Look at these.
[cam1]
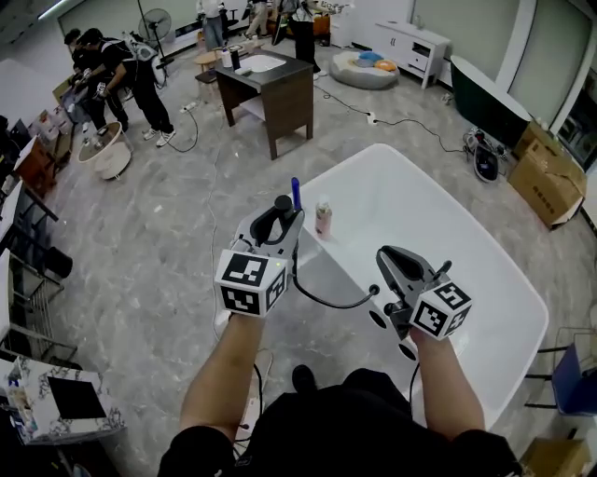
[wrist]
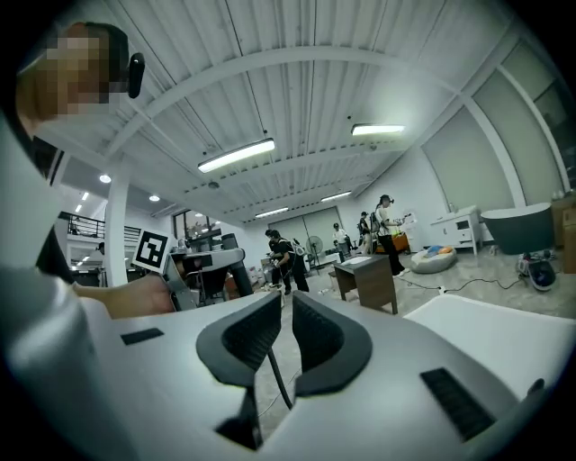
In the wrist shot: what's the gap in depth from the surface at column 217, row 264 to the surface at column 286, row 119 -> 1.47 m
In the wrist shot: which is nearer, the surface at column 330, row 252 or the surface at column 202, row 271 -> the surface at column 202, row 271
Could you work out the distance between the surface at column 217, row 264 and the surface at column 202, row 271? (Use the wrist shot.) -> 0.03 m
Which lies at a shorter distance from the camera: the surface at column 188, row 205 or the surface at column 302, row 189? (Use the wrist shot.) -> the surface at column 188, row 205
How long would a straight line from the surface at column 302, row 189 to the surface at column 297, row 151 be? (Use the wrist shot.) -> 1.84 m
